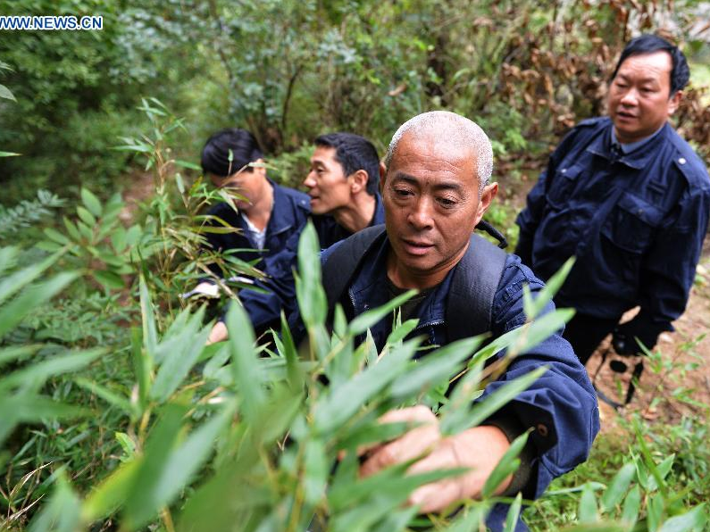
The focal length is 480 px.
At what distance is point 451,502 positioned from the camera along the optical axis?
0.71 meters

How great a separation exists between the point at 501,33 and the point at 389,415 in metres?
5.79

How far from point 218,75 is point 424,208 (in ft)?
17.7

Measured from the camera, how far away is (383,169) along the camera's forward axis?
1.68 m

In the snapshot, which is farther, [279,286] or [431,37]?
[431,37]

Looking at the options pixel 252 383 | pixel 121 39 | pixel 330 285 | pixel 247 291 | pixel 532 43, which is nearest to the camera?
pixel 252 383

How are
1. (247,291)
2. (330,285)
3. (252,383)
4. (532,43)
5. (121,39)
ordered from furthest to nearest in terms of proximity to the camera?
(532,43)
(121,39)
(247,291)
(330,285)
(252,383)

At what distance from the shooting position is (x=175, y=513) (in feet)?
5.51

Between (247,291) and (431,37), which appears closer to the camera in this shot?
(247,291)

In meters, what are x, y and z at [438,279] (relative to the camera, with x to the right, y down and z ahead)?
(0.29, 0.05, 1.65)

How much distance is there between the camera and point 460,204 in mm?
1475

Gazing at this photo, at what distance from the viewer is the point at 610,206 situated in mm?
2607

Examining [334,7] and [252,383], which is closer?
[252,383]

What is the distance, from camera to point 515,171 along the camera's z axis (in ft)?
18.9

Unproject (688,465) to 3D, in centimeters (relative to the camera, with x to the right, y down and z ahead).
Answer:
(189, 113, 267)

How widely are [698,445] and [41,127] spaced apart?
6.25 m

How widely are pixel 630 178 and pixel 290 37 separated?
12.2 feet

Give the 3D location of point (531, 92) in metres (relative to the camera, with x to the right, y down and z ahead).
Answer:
(1.95, -1.91, 5.22)

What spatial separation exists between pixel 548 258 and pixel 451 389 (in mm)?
1636

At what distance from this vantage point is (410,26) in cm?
541

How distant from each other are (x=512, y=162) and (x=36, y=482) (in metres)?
5.50

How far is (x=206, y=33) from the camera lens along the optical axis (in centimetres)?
477

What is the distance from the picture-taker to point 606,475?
2.79 m
